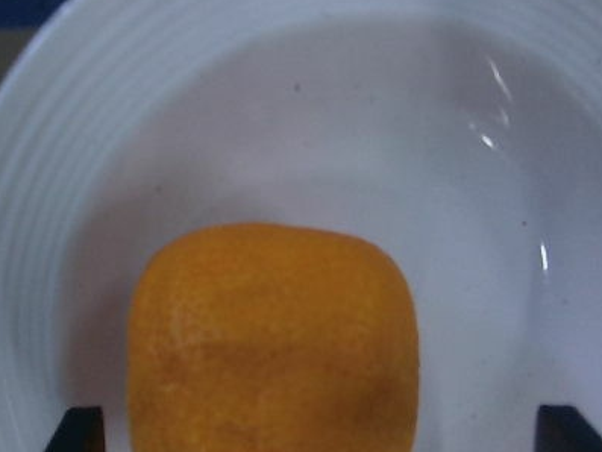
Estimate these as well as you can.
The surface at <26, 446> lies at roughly 18 cm from the camera.
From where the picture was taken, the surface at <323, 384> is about 16 cm away.
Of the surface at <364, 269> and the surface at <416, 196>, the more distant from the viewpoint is the surface at <416, 196>.
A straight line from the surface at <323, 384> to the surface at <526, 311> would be 9 cm long.
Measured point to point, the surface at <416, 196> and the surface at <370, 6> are 6 cm apart.
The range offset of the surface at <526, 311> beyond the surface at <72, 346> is 3 cm.
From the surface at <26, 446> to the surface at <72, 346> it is 3 cm.
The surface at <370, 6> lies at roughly 17 cm from the camera.
